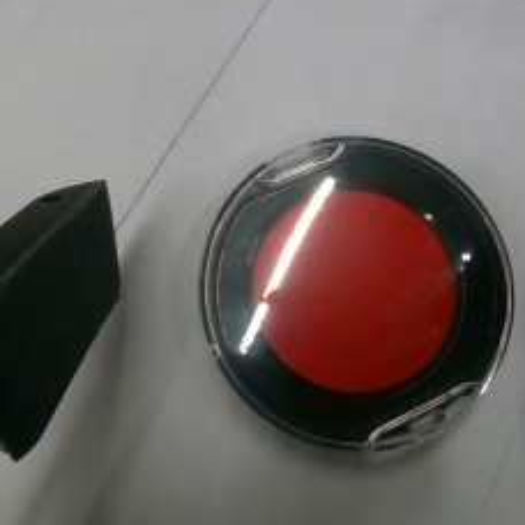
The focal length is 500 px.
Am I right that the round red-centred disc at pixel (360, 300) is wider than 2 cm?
Yes
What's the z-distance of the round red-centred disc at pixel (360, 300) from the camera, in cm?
9.8 cm
